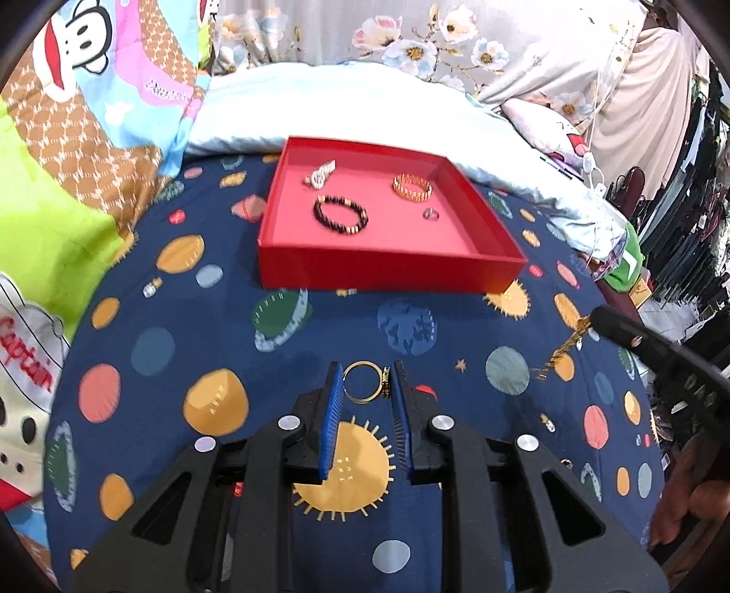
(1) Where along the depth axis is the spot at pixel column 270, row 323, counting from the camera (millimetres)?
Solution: 206 millimetres
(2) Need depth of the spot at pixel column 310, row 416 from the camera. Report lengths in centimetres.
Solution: 8.0 centimetres
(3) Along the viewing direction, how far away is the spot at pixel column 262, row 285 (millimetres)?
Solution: 226 millimetres
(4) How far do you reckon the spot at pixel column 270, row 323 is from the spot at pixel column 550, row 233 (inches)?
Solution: 19.3 inches
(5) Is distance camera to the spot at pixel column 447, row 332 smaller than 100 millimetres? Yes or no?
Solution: no
